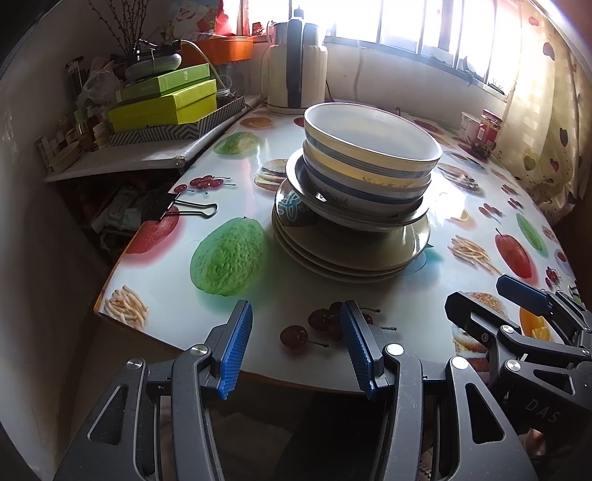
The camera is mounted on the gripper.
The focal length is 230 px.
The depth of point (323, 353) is one hundred forty-seven millimetres.
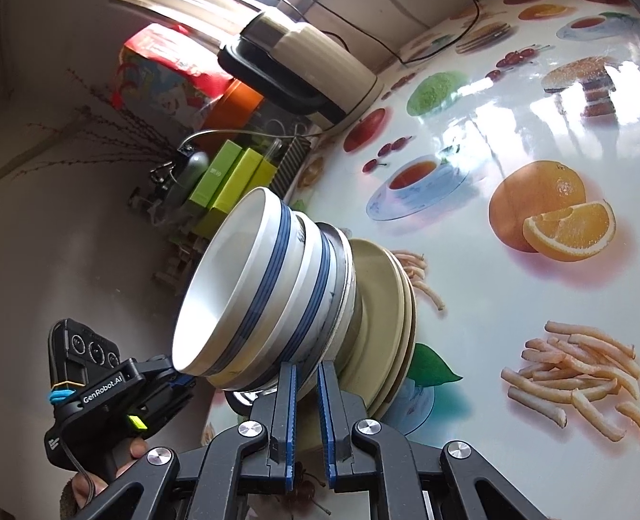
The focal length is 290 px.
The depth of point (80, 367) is one hundred sixty-eight millimetres.
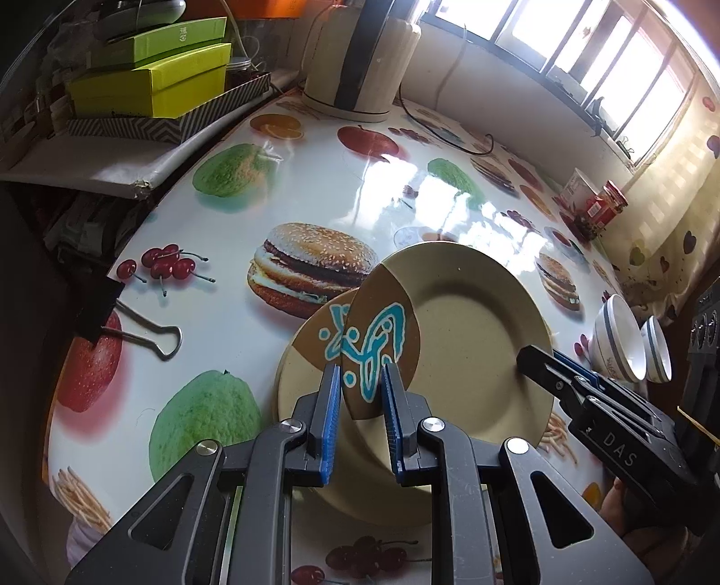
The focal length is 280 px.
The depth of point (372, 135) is three hundred twenty-eight millimetres.
